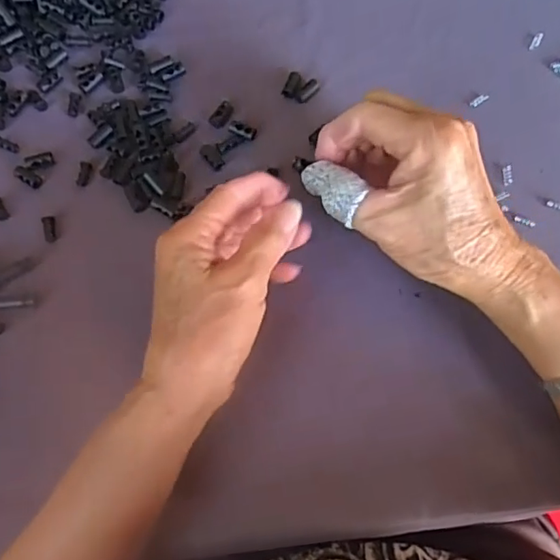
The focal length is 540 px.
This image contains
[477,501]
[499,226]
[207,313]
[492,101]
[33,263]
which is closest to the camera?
[207,313]

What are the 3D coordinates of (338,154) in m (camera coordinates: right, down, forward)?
(0.033, -0.070, 0.298)

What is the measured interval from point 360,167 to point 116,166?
0.552ft

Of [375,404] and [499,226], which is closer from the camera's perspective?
[499,226]

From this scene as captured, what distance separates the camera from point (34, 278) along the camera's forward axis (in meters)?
0.341

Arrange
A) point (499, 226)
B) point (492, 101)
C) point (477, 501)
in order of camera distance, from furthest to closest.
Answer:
point (492, 101)
point (477, 501)
point (499, 226)

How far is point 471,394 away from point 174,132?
0.259 meters

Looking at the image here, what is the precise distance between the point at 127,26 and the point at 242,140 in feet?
0.432

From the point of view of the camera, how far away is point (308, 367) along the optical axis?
0.320 meters

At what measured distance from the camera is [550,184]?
364 mm

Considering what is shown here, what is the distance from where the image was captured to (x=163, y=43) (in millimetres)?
398

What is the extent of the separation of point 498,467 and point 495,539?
0.319 ft

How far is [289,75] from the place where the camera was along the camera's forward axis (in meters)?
0.387

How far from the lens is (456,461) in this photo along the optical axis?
0.307 metres

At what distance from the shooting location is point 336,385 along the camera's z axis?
12.46 inches

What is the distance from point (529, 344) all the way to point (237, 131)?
9.05 inches

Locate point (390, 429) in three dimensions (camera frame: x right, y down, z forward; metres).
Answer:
(0.064, 0.086, 0.308)

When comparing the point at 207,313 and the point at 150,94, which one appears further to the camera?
the point at 150,94

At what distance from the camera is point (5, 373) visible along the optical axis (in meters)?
0.327

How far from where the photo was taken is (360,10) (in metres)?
0.415

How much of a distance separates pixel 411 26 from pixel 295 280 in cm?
23.0

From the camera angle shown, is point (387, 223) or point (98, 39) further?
point (98, 39)

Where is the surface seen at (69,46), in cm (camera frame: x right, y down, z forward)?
(-15.6, -17.3, 39.8)
